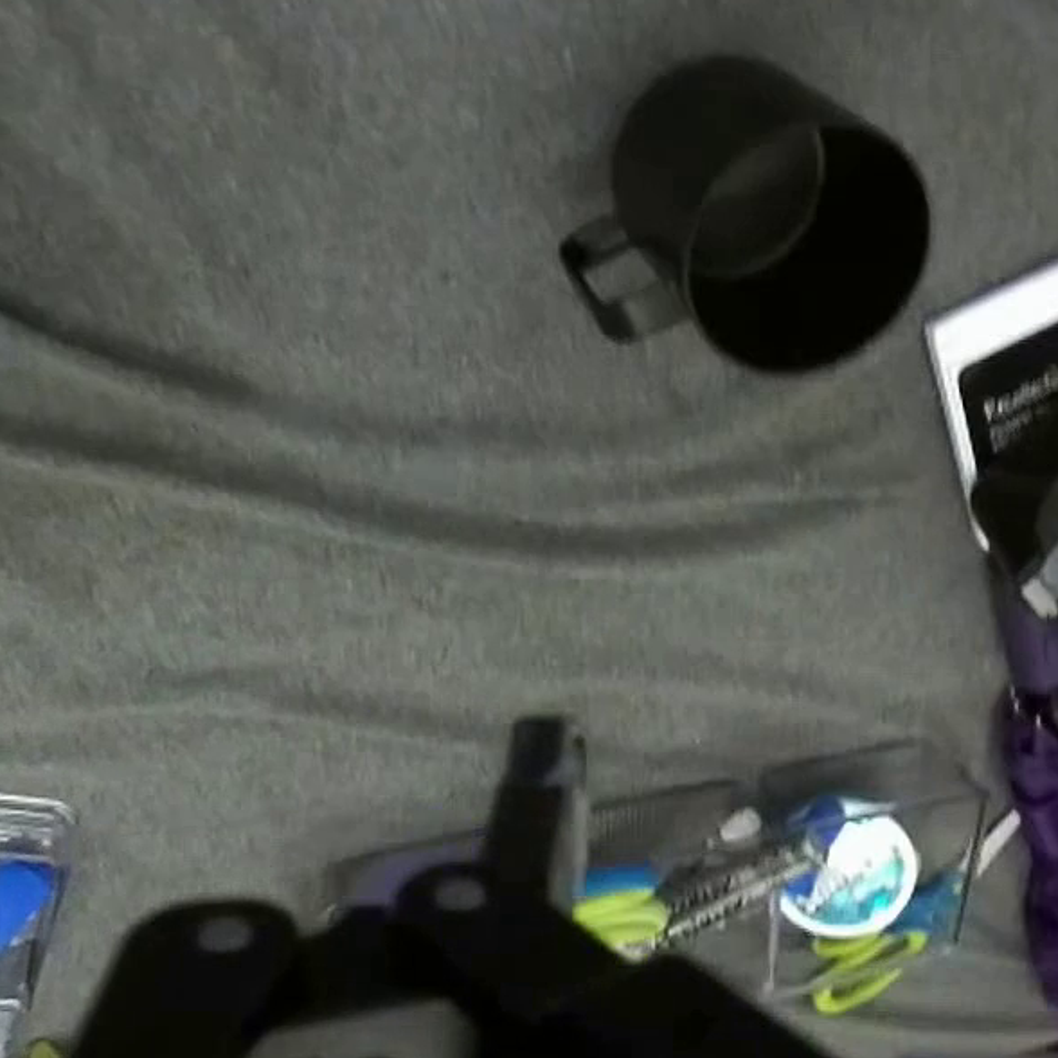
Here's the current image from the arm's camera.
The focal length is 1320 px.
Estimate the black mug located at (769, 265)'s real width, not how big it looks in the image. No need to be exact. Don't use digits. Eleven centimetres.
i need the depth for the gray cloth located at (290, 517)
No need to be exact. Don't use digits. Fifty-one centimetres.
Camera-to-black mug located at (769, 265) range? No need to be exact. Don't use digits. Forty-seven centimetres.
